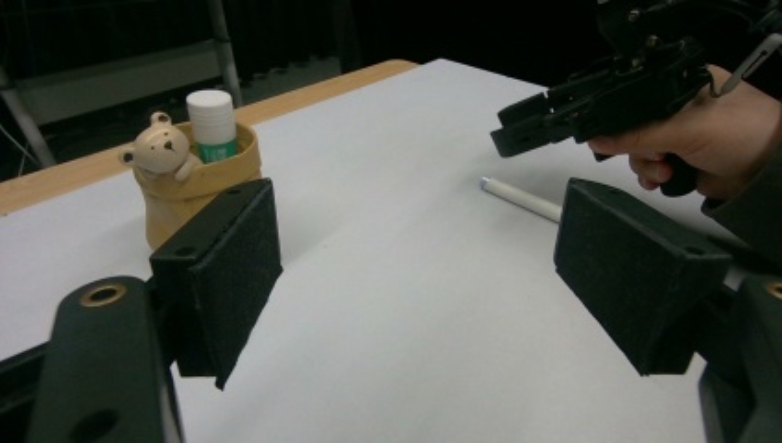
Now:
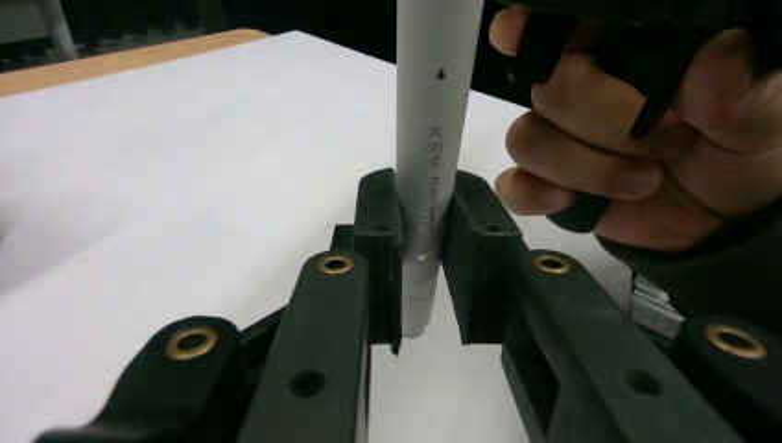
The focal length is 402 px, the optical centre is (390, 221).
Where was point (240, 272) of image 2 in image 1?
[441, 264]
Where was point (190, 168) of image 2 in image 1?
[384, 181]
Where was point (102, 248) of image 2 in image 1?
[336, 240]
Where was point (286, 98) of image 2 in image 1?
[446, 120]
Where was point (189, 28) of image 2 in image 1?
[321, 58]
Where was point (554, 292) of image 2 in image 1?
on the gripper
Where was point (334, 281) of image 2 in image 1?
on the gripper
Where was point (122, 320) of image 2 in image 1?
[363, 293]
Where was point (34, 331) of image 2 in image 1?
[309, 295]
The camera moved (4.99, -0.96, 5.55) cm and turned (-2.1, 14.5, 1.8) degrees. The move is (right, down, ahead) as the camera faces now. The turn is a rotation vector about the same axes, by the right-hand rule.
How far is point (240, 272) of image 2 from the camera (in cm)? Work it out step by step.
Match in image 1: (441, 264)
Lens distortion: small
Corrected for the turn = (441, 264) rotated by (2.1, -14.5, -1.8) degrees = (340, 249)
Parallax in x = 340 - 240 = 100 px
Pixels from centre = 340 - 390 = -50 px
Depth = (focal length × move right - pixels from centre × move ahead) / parallax = (402 × 4.99 - (-50) × 5.55) / 100 = (2005.98 - (-277.5)) / 100 = 2283.48 / 100 = 22.8 cm
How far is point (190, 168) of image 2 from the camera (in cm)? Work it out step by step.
Match in image 1: (384, 181)
Lens distortion: small
Corrected for the turn = (384, 181) rotated by (2.1, -14.5, -1.8) degrees = (278, 166)
Parallax in x = 278 - 190 = 88 px
Pixels from centre = 278 - 390 = -112 px
Depth = (focal length × move right - pixels from centre × move ahead) / parallax = (402 × 4.99 - (-112) × 5.55) / 88 = (2005.98 - (-621.6)) / 88 = 2627.58 / 88 = 29.9 cm
